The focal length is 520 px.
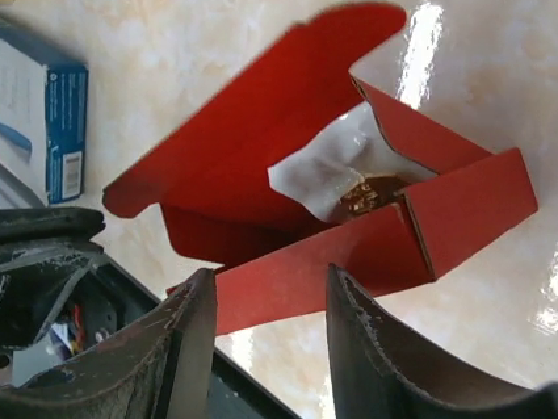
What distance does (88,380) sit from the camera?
7.1 centimetres

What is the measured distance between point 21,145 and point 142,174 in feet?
0.922

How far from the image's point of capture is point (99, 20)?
364mm

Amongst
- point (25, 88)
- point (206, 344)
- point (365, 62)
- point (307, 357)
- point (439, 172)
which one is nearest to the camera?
point (206, 344)

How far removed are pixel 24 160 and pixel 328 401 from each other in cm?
31.2

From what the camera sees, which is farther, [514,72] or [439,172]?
[514,72]

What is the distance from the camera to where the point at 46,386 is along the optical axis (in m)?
0.067

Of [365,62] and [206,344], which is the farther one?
[365,62]

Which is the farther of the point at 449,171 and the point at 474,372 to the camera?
the point at 449,171

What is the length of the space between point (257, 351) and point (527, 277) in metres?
0.176

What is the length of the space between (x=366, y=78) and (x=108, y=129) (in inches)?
9.20

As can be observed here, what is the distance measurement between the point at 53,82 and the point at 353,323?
1.130ft

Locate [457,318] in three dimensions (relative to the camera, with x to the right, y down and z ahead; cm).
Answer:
(7.6, 4.6, 21.8)

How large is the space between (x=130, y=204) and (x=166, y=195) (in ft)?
0.056

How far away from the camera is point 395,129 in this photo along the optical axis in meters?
0.152

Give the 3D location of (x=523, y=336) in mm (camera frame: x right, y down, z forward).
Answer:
(96, 50, 199)

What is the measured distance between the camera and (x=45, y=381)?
0.232 ft

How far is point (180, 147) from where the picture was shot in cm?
17.8

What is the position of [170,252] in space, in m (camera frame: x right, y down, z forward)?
(-0.077, 0.030, 0.363)

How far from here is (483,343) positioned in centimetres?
21.2

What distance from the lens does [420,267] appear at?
134mm

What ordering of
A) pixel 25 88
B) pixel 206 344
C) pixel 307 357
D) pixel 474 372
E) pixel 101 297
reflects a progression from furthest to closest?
pixel 101 297, pixel 25 88, pixel 307 357, pixel 206 344, pixel 474 372

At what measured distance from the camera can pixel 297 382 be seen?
0.299 meters
